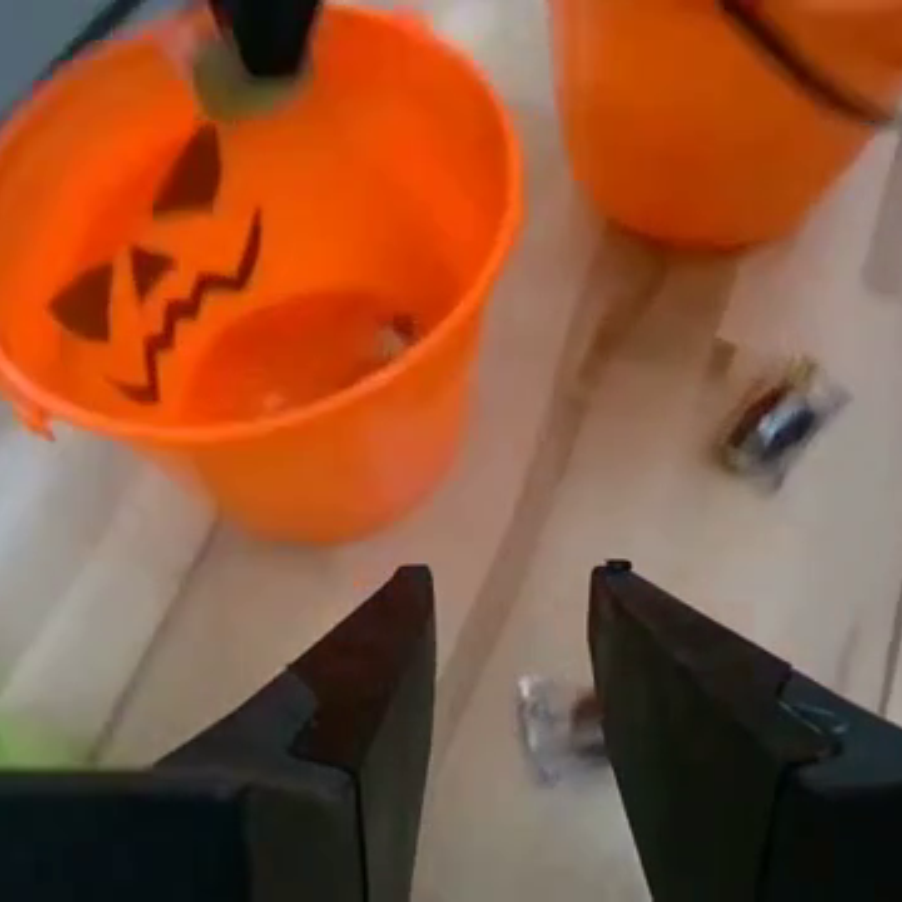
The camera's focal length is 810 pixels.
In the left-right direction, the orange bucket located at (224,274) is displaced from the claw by 94 mm left.
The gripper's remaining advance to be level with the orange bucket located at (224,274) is 219 mm.
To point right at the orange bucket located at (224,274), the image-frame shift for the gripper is up.
